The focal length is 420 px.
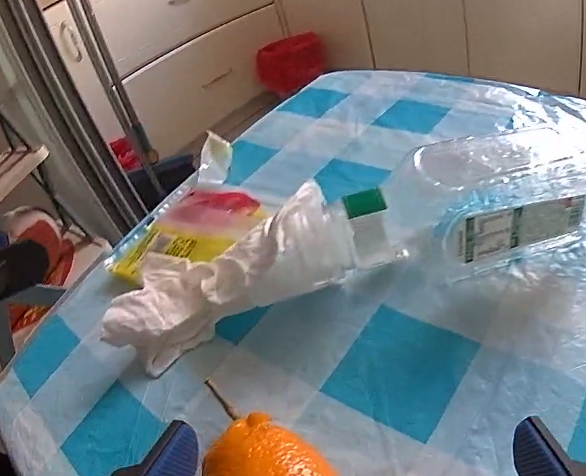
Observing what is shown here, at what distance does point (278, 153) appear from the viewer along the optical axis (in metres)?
0.358

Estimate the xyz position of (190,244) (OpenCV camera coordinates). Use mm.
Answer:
(-72, 3, 288)

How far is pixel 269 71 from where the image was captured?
1.448m

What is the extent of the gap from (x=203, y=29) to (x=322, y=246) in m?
1.374

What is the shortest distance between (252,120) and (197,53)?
376mm

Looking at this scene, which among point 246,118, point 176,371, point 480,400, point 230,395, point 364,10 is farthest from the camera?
point 246,118

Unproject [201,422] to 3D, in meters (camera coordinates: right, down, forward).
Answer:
(-0.047, 0.086, 0.183)

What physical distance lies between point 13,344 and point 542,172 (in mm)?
551

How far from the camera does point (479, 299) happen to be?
19.0cm

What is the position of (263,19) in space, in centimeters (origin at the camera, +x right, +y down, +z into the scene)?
(-13.9, -85.4, 146.4)

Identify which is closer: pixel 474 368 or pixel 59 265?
pixel 474 368

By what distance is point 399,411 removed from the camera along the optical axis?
6.24 inches

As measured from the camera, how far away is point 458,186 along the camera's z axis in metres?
0.175

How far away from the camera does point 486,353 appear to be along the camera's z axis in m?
0.166

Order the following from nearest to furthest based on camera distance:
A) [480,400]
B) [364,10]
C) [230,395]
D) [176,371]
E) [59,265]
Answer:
[480,400]
[230,395]
[176,371]
[59,265]
[364,10]

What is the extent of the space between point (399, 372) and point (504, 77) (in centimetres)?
128.9

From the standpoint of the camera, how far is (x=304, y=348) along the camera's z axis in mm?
199

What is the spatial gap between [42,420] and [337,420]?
189mm

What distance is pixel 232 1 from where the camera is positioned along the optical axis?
1.344 m

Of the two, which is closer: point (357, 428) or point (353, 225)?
point (357, 428)

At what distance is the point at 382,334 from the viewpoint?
192mm

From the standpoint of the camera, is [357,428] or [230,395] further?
[230,395]

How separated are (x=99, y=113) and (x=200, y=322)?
3.682 feet
